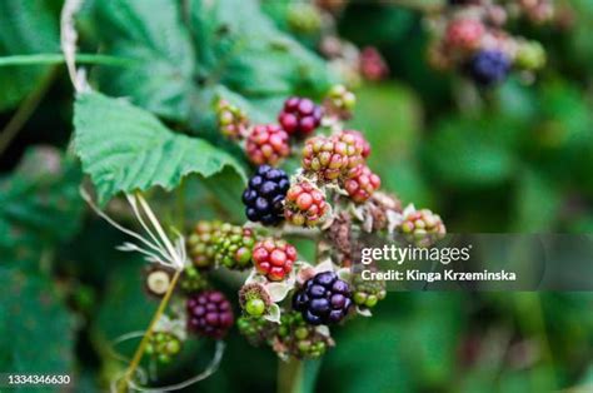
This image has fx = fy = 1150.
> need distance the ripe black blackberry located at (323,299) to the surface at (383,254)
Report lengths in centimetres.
3.2cm.
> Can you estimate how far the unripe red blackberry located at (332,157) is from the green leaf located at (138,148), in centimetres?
6.4cm.
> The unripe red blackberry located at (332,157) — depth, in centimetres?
30.7cm.
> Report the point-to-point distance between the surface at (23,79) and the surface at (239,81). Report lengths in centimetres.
7.3cm.
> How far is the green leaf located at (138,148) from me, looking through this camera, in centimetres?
33.8cm.
